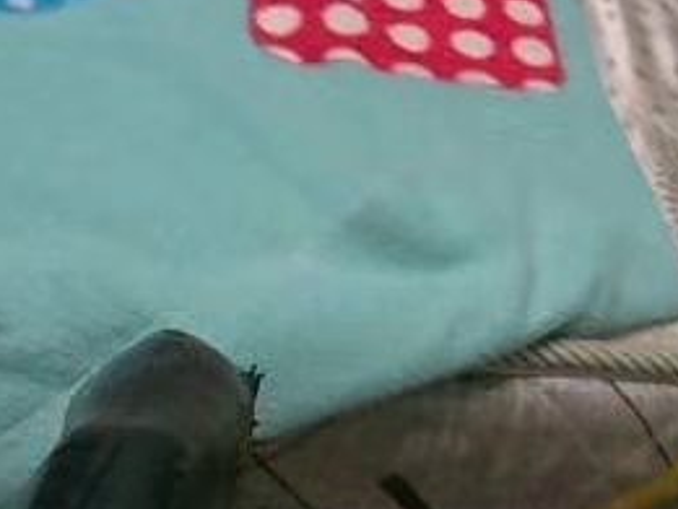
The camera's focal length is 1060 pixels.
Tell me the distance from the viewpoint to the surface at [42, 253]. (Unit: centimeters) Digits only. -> 32.5
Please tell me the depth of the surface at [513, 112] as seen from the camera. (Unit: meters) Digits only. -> 0.425
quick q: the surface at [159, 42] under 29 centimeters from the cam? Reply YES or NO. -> NO.
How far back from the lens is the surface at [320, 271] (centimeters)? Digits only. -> 33.4
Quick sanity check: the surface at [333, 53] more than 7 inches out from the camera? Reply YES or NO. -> YES.
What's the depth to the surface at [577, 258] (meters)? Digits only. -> 0.357
